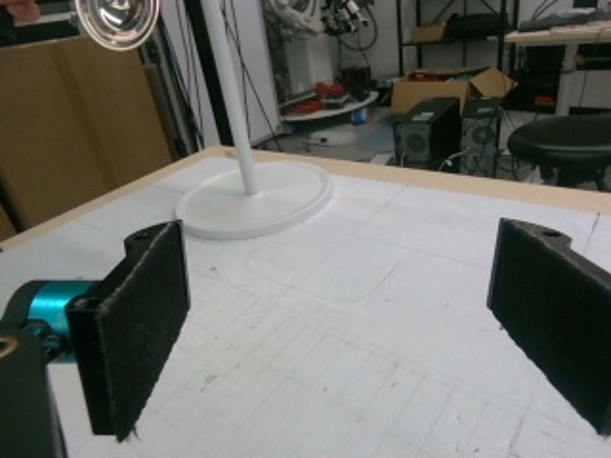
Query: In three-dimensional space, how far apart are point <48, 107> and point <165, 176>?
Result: 1.24 m
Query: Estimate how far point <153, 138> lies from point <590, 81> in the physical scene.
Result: 1.95 m
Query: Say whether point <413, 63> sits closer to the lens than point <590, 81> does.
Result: nope
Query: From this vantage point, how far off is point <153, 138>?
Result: 2.05 m
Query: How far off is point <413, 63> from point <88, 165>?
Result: 2.59 m
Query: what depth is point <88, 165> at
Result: 1.76 m
